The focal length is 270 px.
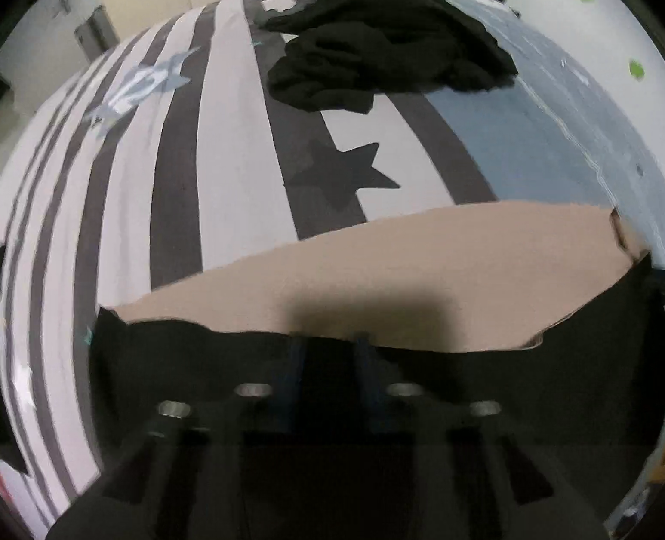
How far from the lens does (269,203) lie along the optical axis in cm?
16.7

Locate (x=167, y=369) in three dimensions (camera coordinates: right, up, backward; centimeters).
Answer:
(-8.8, -5.3, -11.4)

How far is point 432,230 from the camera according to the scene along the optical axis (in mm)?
161

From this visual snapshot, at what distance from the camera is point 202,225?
0.533 ft

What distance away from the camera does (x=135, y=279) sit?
150 millimetres

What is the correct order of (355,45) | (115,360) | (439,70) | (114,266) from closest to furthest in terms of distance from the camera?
(115,360) → (114,266) → (355,45) → (439,70)

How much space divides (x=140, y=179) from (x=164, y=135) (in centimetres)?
5.3

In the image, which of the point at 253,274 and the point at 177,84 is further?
the point at 177,84

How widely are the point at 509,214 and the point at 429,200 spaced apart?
65 mm

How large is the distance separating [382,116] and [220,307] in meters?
0.19

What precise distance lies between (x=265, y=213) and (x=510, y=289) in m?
0.17

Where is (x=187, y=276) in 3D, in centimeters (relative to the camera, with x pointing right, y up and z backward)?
(-9.2, -0.4, -15.1)

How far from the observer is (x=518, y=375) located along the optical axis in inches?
4.88

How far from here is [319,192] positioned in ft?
0.56

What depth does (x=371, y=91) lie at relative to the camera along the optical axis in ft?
0.67

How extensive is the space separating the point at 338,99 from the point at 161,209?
174 millimetres

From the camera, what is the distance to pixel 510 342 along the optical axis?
0.444 feet

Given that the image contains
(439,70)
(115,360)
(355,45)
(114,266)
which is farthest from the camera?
(439,70)

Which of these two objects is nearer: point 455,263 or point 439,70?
point 455,263

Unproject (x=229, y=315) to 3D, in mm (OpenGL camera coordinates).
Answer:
(-60, -26, -144)

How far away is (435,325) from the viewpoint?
0.463 ft

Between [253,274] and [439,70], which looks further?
[439,70]

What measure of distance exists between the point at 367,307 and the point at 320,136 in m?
0.13
